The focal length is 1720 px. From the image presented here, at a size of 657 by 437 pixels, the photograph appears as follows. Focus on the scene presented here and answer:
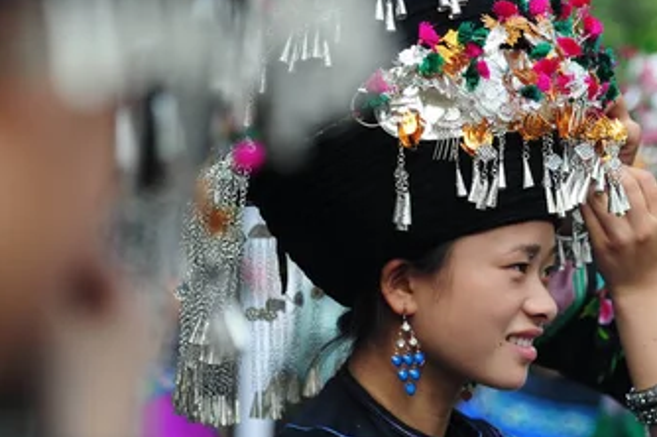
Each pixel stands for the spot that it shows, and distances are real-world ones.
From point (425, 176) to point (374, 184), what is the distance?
77mm

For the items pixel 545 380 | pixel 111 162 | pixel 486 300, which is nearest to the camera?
pixel 111 162

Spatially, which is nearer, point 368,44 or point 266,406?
point 368,44

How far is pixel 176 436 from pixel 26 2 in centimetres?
331

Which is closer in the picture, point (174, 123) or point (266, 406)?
point (174, 123)

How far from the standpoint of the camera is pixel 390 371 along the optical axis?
8.68 feet

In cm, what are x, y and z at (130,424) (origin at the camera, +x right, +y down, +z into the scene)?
(-12, 12, 101)

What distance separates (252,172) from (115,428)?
1.62 meters

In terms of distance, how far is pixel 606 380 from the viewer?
3284mm

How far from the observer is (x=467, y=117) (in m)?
2.57

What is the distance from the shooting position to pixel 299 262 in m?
2.71

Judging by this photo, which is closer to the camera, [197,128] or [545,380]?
[197,128]

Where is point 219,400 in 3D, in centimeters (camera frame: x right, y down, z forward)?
(-17, 29, 273)

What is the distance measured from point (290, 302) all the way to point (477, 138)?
1.50 ft

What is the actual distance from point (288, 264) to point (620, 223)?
55cm

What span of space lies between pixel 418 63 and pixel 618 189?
0.44 m

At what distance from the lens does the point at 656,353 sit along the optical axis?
287cm

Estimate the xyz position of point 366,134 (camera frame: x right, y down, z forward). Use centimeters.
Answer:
(6, -12, 256)

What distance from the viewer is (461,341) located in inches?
102

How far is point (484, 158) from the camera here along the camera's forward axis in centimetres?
256

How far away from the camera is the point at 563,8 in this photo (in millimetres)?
2731

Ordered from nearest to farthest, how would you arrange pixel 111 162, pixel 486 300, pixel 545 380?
pixel 111 162 < pixel 486 300 < pixel 545 380

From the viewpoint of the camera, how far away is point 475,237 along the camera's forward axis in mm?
2594
